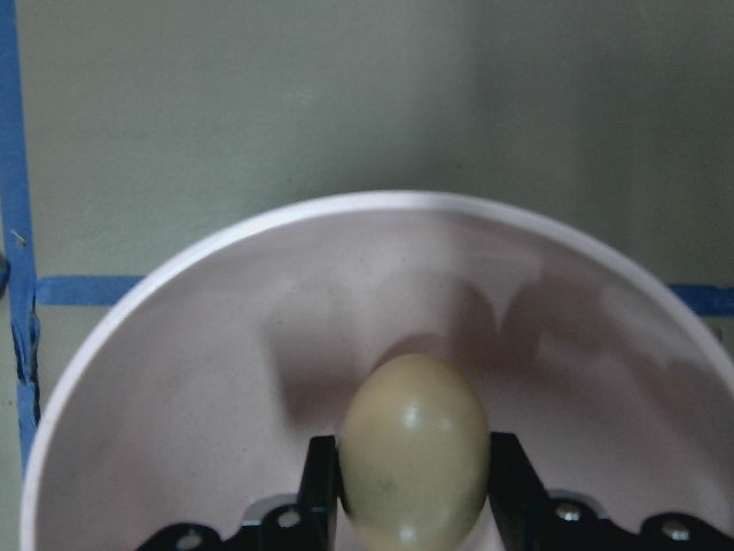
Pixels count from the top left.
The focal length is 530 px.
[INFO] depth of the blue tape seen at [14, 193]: 166 mm
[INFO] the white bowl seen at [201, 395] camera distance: 149 mm
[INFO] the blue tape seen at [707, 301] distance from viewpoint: 164 mm
